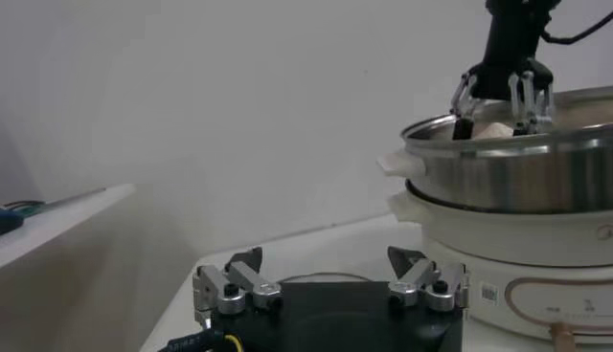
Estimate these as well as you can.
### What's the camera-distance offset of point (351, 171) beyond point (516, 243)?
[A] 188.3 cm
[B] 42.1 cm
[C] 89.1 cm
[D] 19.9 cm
[B] 42.1 cm

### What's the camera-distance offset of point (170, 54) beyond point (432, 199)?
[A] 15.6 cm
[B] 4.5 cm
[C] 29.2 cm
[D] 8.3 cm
[C] 29.2 cm

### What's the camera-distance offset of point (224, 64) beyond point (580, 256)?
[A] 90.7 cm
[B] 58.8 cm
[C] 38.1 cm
[C] 38.1 cm

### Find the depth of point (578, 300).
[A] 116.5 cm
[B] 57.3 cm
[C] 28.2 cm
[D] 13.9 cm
[C] 28.2 cm

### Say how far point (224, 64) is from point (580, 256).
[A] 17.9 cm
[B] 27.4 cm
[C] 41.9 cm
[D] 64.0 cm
[D] 64.0 cm

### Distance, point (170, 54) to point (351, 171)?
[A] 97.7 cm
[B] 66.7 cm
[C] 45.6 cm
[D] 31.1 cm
[C] 45.6 cm

